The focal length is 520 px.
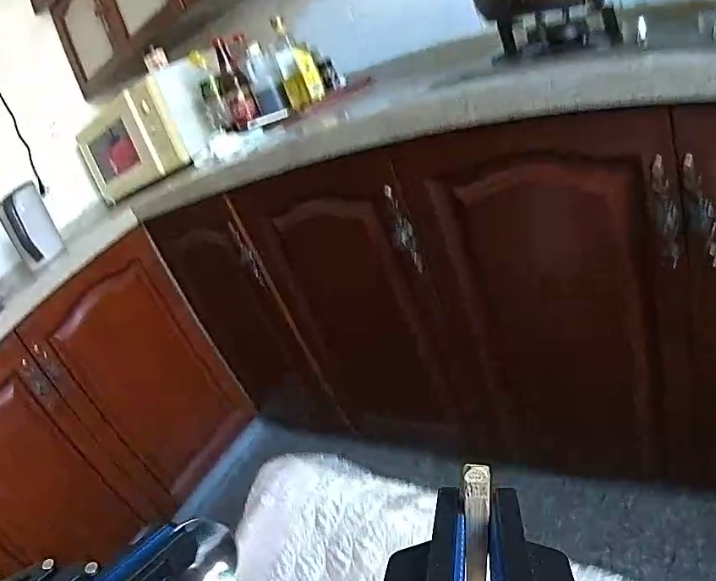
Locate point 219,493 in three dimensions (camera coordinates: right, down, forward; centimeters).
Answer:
(-42.3, 56.7, 140.2)

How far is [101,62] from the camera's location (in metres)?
1.44

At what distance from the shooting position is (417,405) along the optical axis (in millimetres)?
1072

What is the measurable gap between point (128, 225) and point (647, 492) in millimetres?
1320

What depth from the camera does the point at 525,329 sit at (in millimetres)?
792

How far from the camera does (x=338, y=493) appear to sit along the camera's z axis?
430 millimetres

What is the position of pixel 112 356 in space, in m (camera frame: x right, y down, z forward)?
(-0.616, 0.138, 1.187)

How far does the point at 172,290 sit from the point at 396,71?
77.9 centimetres

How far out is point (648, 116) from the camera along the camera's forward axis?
0.51m

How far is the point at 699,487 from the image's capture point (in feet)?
2.48

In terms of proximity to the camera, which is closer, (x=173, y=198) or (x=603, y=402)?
(x=603, y=402)

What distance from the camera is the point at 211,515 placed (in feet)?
4.40

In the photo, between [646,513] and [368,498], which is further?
[646,513]

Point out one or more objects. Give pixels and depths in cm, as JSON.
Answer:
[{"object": "spoon", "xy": [210, 562], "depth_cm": 21.2}]

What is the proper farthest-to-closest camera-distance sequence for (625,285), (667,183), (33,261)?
(33,261)
(625,285)
(667,183)

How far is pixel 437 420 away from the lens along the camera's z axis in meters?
1.06

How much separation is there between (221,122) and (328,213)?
1.962 ft

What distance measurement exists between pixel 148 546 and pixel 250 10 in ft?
5.04
